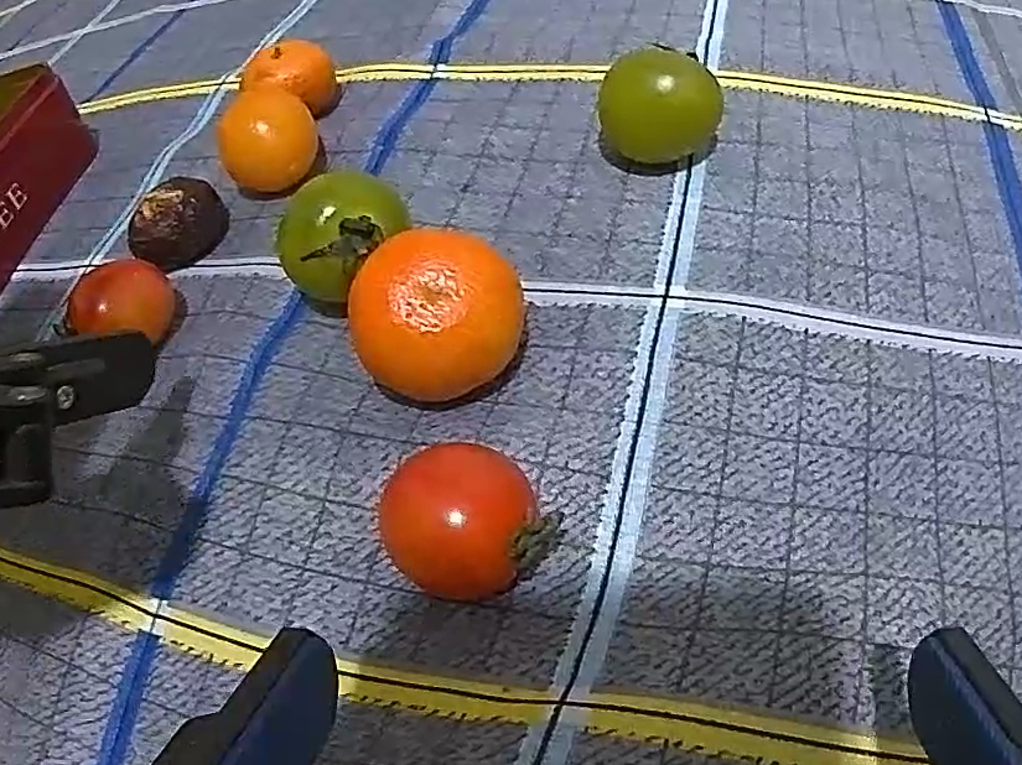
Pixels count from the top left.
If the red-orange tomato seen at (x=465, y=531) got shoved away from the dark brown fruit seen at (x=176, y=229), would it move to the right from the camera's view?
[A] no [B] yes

B

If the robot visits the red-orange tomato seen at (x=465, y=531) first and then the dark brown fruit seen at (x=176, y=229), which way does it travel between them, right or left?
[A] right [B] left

B

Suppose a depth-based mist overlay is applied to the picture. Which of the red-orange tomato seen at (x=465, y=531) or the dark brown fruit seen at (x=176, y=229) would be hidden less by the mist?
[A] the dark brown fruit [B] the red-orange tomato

B

